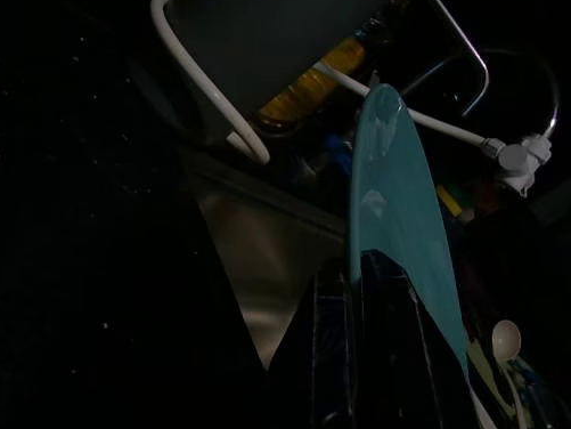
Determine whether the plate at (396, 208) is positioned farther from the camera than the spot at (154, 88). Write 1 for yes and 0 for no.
0
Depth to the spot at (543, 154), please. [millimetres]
478 millimetres
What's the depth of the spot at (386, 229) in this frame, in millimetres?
207 millimetres
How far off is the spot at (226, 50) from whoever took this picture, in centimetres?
36.0 centimetres
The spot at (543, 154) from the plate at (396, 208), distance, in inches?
13.7 inches
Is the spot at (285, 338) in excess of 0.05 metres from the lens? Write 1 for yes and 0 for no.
1
